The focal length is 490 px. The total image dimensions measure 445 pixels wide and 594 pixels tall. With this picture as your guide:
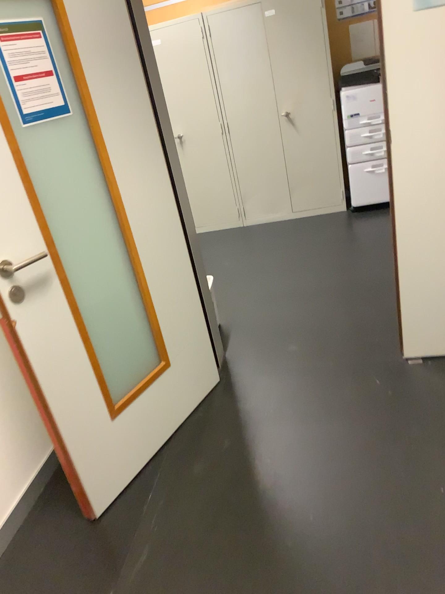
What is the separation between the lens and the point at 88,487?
5.96 feet

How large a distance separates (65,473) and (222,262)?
8.28ft

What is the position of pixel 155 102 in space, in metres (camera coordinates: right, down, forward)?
(-0.28, -0.80, 2.09)

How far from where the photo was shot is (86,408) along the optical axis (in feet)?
5.81

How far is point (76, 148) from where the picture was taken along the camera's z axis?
1709mm

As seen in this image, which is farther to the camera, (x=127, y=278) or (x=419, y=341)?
(x=419, y=341)

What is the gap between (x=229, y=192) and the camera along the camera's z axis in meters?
4.78

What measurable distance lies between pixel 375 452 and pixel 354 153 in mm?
3125

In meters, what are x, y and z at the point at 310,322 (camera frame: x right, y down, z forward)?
(0.52, 0.19, 2.86)

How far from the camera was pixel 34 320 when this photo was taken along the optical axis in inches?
62.3

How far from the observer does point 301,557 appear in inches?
60.1

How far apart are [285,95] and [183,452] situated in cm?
335

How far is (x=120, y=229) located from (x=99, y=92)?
19.4 inches

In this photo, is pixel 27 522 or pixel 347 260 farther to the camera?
pixel 347 260

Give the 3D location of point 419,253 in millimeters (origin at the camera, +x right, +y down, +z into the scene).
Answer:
(826, -157, 2053)

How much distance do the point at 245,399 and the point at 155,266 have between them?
77cm

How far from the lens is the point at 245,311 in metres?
3.19

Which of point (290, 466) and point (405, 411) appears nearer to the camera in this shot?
point (290, 466)

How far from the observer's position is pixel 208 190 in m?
4.80

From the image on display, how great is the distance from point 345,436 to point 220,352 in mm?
940

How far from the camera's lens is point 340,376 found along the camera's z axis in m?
2.34

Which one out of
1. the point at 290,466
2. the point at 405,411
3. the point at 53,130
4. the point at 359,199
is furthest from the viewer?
the point at 359,199

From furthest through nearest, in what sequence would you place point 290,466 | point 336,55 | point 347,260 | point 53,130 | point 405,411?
point 336,55 > point 347,260 > point 405,411 > point 290,466 > point 53,130
